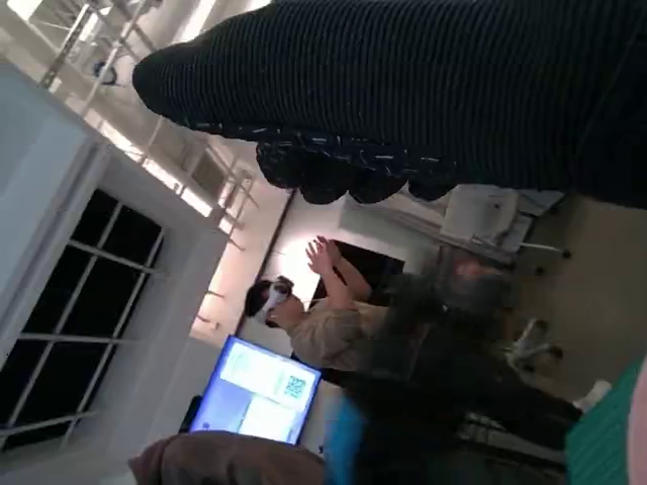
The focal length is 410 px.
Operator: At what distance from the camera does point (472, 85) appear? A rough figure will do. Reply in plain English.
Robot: I'd say 61 mm.
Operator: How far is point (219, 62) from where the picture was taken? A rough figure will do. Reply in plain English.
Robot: I'd say 78 mm.
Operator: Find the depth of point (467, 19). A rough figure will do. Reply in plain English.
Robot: Roughly 61 mm from the viewpoint.
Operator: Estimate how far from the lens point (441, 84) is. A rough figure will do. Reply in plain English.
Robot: I'd estimate 63 mm.
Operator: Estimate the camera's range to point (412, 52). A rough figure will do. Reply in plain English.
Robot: That's 64 mm.
